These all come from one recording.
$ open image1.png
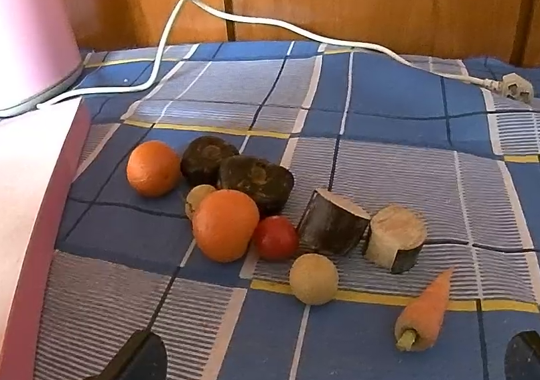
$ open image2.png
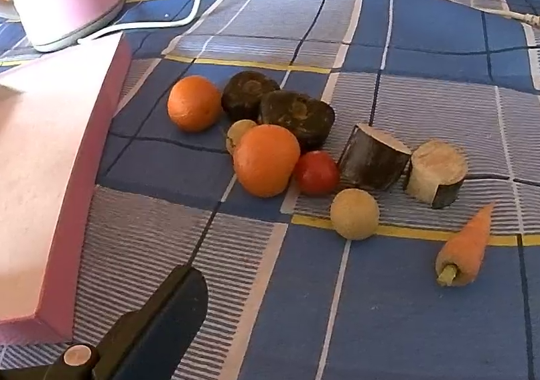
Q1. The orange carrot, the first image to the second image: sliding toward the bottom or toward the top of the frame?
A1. Toward the top.

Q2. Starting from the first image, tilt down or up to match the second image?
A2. Down.

